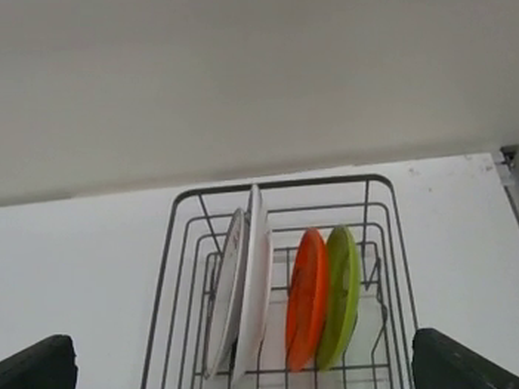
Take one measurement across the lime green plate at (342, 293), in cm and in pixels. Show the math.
Physical size ~ 13.1 cm
Edges: (333, 366), (347, 227)
Size in pixels = sqrt((347 - 333)**2 + (366 - 227)**2) = 140 px
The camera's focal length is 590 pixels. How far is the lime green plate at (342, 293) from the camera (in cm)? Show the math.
Depth = focal length * physical size / size in pixels = 590 * 13.1 / 140 = 55.2 cm
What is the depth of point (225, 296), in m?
0.653
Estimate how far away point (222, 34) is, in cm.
68.4
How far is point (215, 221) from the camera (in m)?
0.799
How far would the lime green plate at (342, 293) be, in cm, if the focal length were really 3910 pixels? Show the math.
Depth = focal length * physical size / size in pixels = 3910 * 13.1 / 140 = 365.9 cm
